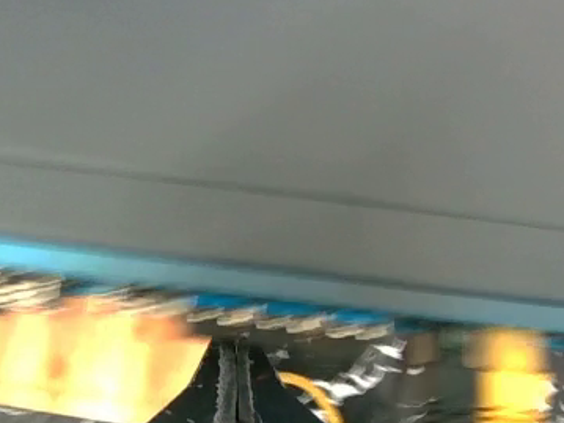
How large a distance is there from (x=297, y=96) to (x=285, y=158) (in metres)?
0.01

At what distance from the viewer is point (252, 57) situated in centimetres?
13.3

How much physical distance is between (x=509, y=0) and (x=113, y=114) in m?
0.09

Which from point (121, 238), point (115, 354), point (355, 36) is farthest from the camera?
point (115, 354)

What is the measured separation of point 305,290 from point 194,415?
0.04 metres

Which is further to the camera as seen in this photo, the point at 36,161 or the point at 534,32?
the point at 534,32

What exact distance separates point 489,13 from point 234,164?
2.70 inches

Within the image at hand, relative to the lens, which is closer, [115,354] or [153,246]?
[153,246]

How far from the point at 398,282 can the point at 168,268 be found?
4.5 cm

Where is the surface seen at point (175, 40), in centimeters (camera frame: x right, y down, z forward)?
(-2.3, -3.6, 13.1)

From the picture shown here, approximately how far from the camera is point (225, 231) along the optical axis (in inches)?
4.76

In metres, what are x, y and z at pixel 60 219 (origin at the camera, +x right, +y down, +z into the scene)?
(-0.043, 0.001, 0.117)

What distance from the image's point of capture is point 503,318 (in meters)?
0.12

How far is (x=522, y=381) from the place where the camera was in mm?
133

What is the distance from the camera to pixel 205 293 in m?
0.12

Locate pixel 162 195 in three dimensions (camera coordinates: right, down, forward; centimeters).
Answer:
(-2.4, -0.3, 12.1)

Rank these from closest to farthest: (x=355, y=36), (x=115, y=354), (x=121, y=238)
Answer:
(x=121, y=238)
(x=355, y=36)
(x=115, y=354)

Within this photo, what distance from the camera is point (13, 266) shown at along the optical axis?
0.378ft

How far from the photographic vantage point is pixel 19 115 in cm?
12.2

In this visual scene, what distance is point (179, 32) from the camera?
0.434 feet

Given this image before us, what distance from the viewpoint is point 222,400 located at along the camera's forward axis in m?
0.10

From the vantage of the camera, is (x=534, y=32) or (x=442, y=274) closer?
(x=442, y=274)

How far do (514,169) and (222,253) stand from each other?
0.07 m
